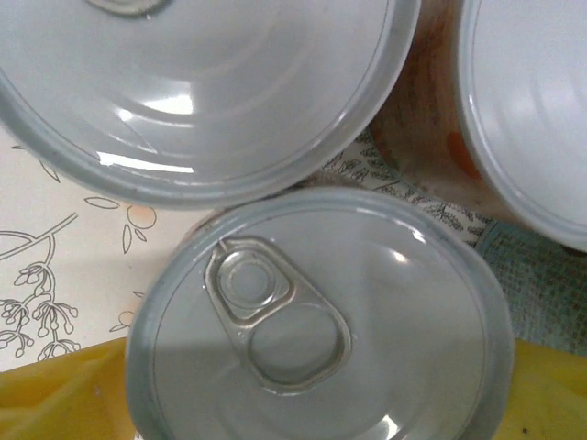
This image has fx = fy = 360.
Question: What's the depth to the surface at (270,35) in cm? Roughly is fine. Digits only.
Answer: 6

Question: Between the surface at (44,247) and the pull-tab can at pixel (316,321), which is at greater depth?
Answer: surface at (44,247)

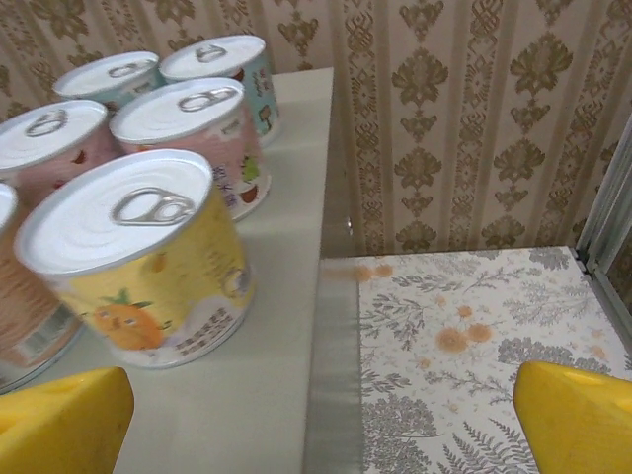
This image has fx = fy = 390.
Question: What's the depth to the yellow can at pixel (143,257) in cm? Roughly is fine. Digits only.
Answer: 13

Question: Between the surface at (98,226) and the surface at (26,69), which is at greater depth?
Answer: surface at (26,69)

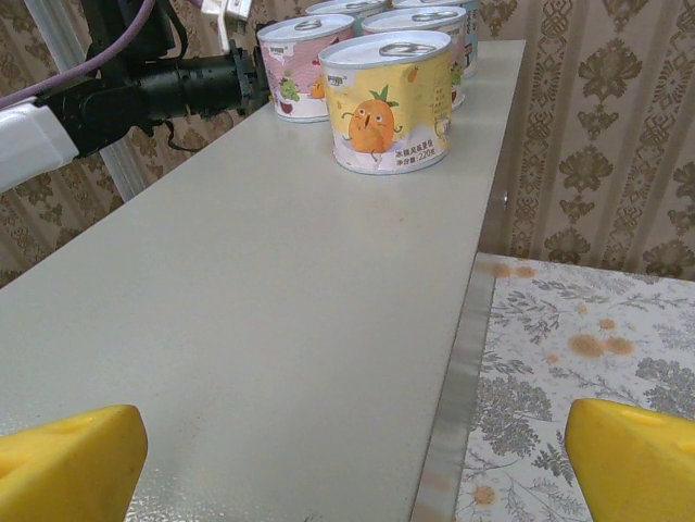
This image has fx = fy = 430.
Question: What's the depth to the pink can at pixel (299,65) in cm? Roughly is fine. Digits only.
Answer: 31

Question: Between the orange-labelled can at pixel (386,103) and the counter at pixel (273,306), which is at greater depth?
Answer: orange-labelled can

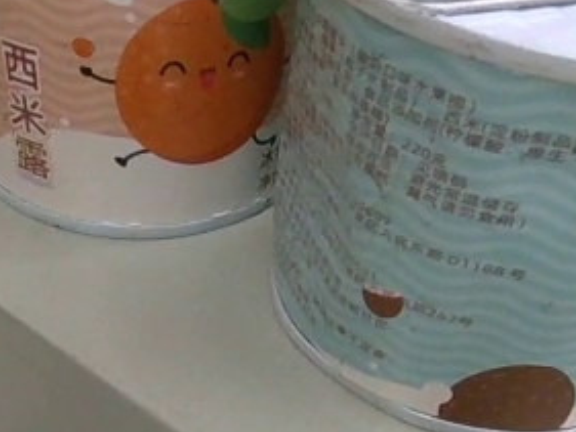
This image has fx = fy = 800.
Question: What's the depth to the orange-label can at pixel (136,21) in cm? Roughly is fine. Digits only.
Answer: 13

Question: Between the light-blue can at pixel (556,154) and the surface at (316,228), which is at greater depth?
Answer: surface at (316,228)

